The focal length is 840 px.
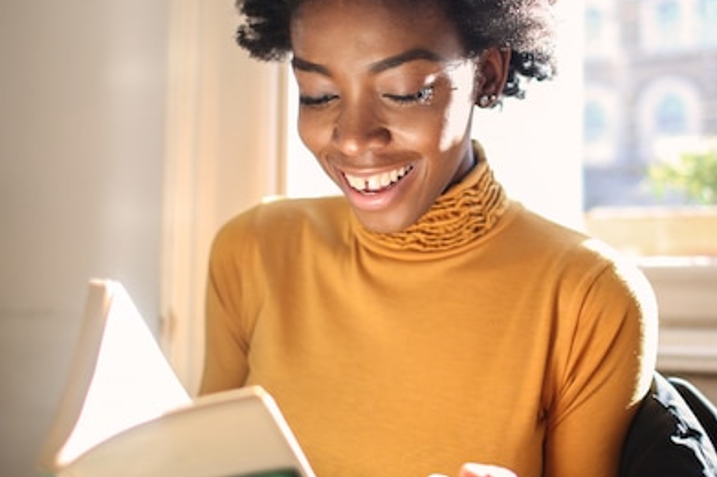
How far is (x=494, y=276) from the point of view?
0.93 meters

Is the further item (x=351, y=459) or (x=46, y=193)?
(x=46, y=193)

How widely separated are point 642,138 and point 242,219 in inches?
45.9

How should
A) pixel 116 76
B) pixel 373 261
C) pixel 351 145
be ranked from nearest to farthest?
pixel 351 145 → pixel 373 261 → pixel 116 76

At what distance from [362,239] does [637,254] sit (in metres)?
0.77

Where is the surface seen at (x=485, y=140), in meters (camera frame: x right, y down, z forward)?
(0.21, -0.16, 1.39)

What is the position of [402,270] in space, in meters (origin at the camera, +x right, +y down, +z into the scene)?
(0.05, 0.04, 0.98)

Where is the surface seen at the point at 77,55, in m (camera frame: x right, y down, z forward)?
(-0.51, -0.33, 1.56)

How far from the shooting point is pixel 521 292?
91 centimetres

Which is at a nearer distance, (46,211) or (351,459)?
(351,459)

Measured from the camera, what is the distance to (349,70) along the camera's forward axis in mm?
835

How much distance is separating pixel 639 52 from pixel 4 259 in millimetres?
1593

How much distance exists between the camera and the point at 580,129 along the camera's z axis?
145 cm

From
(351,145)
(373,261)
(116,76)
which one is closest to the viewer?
(351,145)

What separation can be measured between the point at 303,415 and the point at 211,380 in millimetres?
180

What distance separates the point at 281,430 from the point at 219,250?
0.55 metres

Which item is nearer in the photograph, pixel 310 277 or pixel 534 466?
pixel 534 466

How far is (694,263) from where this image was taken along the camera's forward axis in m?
1.37

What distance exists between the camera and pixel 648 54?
2.12 metres

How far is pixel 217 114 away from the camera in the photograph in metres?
1.42

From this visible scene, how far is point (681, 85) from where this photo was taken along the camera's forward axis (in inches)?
78.0

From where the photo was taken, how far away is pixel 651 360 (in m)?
0.87

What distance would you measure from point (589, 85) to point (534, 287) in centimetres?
116
